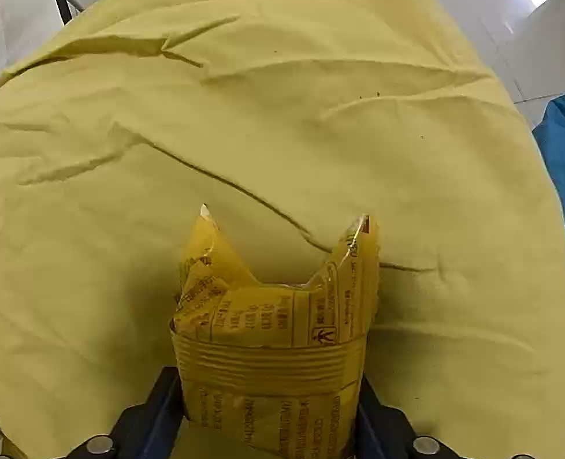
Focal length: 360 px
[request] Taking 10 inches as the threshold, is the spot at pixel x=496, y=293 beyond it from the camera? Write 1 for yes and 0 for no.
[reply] 0
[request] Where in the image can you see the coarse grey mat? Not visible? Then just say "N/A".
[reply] N/A
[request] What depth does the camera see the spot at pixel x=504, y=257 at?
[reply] 4.3 inches.
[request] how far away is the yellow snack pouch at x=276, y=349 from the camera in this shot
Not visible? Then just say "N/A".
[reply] 3.0 inches.
